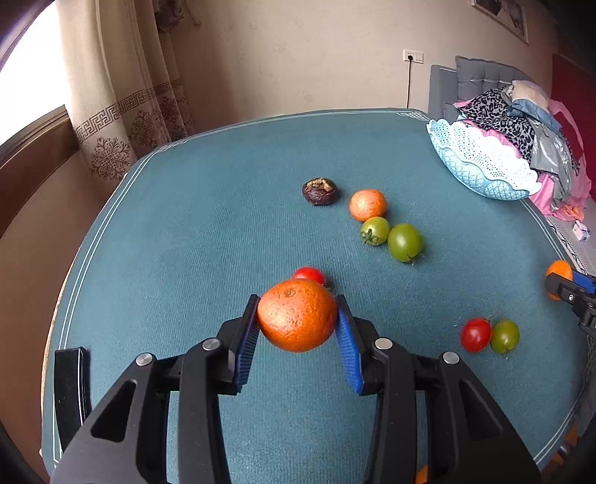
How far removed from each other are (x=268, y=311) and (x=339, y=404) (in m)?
0.10

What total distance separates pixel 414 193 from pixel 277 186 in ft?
0.59

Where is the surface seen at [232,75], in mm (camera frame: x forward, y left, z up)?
(1054, 371, 1000)

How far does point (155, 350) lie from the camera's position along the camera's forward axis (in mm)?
159

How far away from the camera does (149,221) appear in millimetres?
274

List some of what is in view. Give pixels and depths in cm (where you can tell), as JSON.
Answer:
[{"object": "dark brown fruit", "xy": [320, 191], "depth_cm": 24.8}, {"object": "teal table", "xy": [186, 261], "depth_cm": 22.3}, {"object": "red tomato", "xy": [309, 274]}]

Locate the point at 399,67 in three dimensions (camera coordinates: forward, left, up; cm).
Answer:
(110.1, -71.1, 120.7)

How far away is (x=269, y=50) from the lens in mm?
972

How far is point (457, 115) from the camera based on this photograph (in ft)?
3.58

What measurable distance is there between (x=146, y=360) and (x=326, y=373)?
0.409ft

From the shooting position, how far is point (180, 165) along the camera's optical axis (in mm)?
379

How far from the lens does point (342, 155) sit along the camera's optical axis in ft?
1.11

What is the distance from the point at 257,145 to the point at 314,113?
0.733 feet

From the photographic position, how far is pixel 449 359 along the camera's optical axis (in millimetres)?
60

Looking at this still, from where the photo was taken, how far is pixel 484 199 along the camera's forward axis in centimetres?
24.6

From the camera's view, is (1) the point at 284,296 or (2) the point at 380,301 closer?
(1) the point at 284,296

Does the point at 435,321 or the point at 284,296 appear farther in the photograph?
the point at 435,321

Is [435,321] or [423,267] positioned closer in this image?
[435,321]
